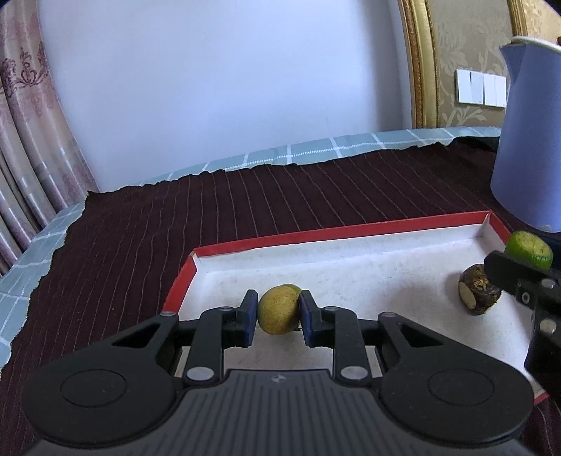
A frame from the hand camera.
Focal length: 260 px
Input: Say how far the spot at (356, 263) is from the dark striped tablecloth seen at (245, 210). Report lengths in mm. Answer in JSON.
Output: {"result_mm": 175}
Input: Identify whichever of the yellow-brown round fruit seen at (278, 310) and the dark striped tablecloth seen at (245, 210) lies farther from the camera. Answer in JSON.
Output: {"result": "dark striped tablecloth"}
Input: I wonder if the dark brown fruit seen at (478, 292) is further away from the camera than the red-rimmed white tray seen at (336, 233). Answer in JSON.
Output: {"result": false}
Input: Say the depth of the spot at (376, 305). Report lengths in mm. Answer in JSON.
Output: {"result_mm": 201}
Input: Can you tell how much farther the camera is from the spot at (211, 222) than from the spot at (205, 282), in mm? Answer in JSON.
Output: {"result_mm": 96}
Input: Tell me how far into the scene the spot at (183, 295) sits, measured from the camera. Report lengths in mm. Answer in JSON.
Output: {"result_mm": 225}
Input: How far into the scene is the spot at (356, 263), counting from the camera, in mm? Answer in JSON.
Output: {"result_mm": 240}
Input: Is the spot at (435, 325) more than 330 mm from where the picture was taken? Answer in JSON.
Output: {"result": false}
